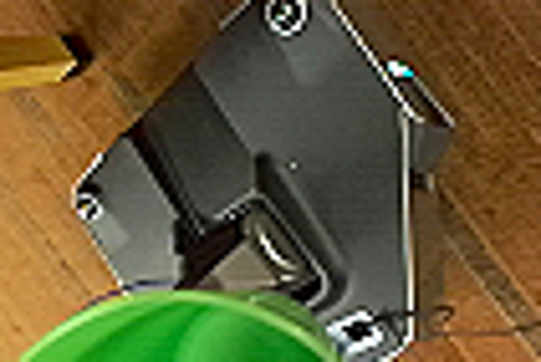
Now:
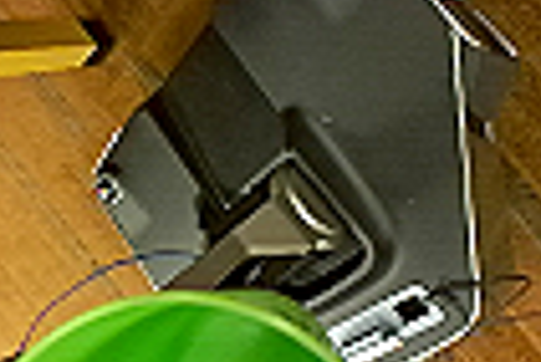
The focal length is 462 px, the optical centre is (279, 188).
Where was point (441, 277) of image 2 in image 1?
[384, 305]
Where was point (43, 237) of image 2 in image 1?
[10, 234]
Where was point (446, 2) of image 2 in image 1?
[399, 83]
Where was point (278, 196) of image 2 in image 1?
[249, 236]
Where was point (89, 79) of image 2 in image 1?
[66, 90]
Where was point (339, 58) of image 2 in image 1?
[306, 119]
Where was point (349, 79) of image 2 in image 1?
[314, 137]
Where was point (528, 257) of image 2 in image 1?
[458, 278]
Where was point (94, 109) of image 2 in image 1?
[69, 118]
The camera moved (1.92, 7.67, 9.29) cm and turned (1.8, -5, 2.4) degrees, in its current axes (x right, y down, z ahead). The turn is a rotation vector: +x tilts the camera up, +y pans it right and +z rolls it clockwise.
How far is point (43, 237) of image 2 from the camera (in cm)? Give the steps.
Match in image 1: (10, 234)
Lens distortion: small
Corrected for the turn = (10, 234) rotated by (-1.8, 5, -2.4) degrees = (63, 256)
Shift in x = 63 - 43 = 20 px
Pixels from centre = 63 - 279 = -216 px
Depth = (focal length · move right - pixels from centre · move ahead) / shift = (462 · 1.92 - (-216) · 9.29) / 20 = (887.04 - (-2006.64)) / 20 = 2893.68 / 20 = 144.7 cm
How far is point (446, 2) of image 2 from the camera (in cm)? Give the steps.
Match in image 1: (399, 83)
Lens distortion: small
Corrected for the turn = (399, 83) rotated by (-1.8, 5, -2.4) degrees = (438, 90)
Shift in y = 90 - 2 = 88 px
Pixels from centre = 90 - 188 = -98 px
Depth = (focal length · move down - pixels from centre · move ahead) / shift = (462 · 7.67 - (-98) · 9.29) / 88 = (3543.54 - (-910.42)) / 88 = 4453.96 / 88 = 50.6 cm
